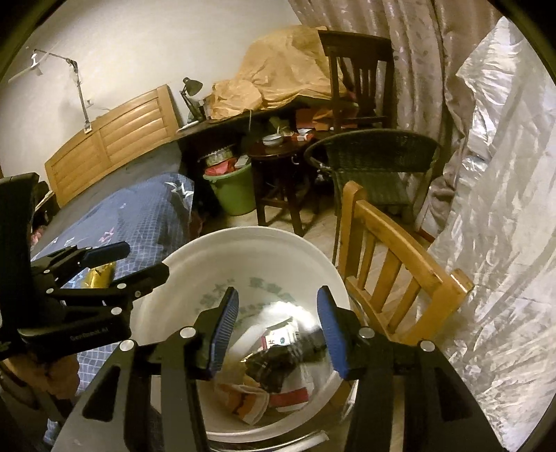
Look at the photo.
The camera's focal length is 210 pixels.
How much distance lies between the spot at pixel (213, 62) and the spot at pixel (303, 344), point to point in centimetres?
~205.9 cm.

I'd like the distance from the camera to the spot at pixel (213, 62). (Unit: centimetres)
~133.6 cm.

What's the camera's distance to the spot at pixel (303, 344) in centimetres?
~27.1 cm.

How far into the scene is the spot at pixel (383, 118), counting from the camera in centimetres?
~91.6 cm.

